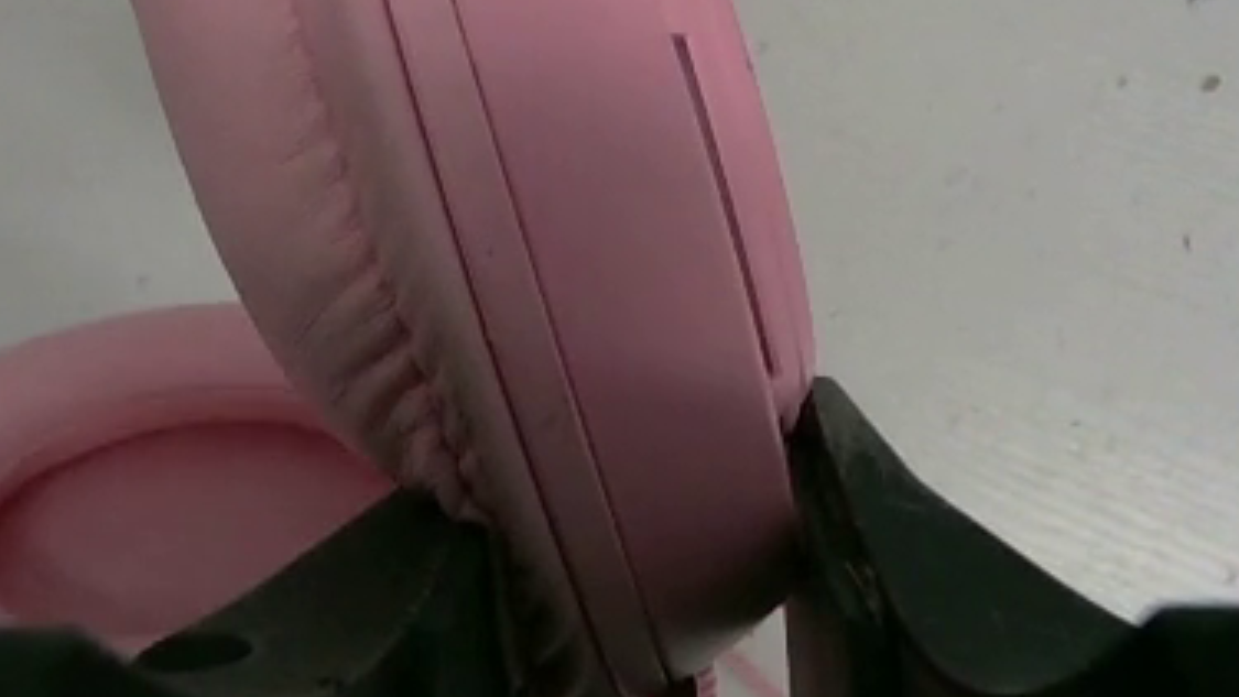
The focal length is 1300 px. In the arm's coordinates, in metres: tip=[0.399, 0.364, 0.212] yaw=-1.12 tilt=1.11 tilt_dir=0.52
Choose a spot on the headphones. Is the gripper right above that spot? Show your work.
Headphones: pixel (450, 57)
Where the gripper would land: (637, 402)
Offset right in the image ≈ -0.005 m
Offset up in the image ≈ 0.019 m
Image right, in the arm's axes = (cos(yaw), sin(yaw)) = (cos(-1.12), sin(-1.12)) = (0.436, -0.900)
Image up, in the arm's axes = (-sin(yaw), cos(yaw)) = (0.900, 0.436)
Move = offset right × image right + offset up × image up = -0.005 × (0.436, -0.900) + 0.019 × (0.900, 0.436) = (0.015, 0.013) m
Target = tip + move = (0.399, 0.364) + (0.015, 0.013) = (0.414, 0.377) m
Length of the move = √(0.015² + 0.013²) = 0.01985 m
Lined up (within 0.02 m)? 0.01985 < 0.02, so yes
